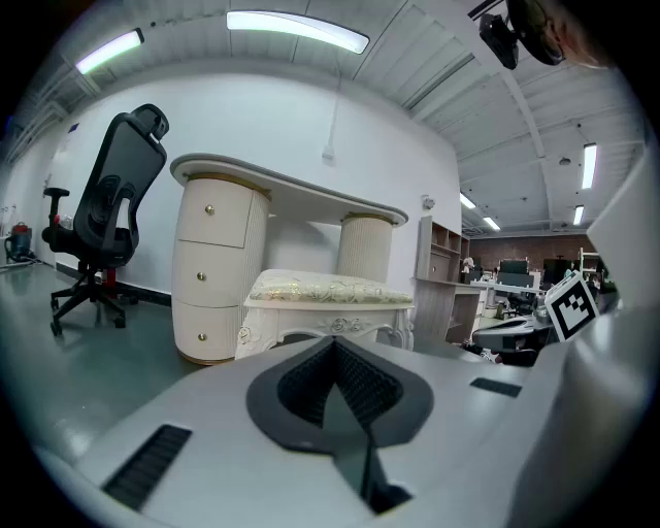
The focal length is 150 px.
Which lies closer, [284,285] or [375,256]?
[284,285]

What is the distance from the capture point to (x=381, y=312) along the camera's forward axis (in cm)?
31.4

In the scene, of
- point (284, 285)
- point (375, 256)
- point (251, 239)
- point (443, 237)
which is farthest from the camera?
point (443, 237)

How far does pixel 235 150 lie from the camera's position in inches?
33.74

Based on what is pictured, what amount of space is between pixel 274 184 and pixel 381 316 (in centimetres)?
52.8

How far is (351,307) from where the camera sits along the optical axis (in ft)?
0.906

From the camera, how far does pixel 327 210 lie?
2.396 feet

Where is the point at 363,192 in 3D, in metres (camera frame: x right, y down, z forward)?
(0.274, -0.581, 1.214)

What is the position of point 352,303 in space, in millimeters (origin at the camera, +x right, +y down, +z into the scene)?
(40, 76, 277)

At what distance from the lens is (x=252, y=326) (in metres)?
0.218

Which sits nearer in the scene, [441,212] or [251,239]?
[251,239]

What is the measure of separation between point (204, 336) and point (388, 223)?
92.9cm

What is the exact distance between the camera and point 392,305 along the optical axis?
31.1 cm

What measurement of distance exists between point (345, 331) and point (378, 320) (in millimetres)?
81

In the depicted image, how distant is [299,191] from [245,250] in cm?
29.0

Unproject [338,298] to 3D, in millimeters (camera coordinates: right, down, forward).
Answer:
(14, 63, 262)

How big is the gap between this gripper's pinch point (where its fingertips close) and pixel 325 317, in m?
0.161

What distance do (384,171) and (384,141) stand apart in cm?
34.9

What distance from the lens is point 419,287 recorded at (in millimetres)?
1525

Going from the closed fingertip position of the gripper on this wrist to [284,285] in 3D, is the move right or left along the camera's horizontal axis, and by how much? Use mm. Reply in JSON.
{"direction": "left", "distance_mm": 79}

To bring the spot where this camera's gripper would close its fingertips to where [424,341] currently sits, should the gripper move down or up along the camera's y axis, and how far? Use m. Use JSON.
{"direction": "down", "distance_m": 0.449}

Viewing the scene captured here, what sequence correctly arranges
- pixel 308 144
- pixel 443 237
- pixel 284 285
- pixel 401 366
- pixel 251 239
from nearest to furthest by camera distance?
pixel 401 366 → pixel 284 285 → pixel 251 239 → pixel 308 144 → pixel 443 237

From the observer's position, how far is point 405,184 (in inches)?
53.93

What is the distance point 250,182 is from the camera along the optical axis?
1.570 ft

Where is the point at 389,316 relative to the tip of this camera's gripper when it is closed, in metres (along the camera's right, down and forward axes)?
(0.123, 0.067, 0.215)

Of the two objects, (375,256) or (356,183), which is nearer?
(375,256)

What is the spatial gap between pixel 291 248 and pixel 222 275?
2.036ft
